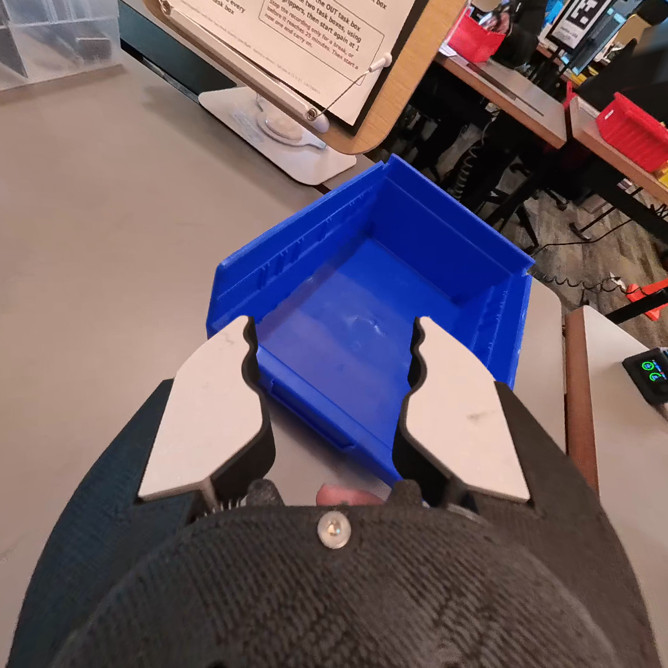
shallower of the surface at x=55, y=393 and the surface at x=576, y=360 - the surface at x=55, y=393
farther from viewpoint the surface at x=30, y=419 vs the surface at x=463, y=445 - the surface at x=30, y=419
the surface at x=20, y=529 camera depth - 16.1 centimetres
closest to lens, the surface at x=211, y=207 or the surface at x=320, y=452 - the surface at x=320, y=452
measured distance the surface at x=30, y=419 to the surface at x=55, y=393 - 1.9 centimetres
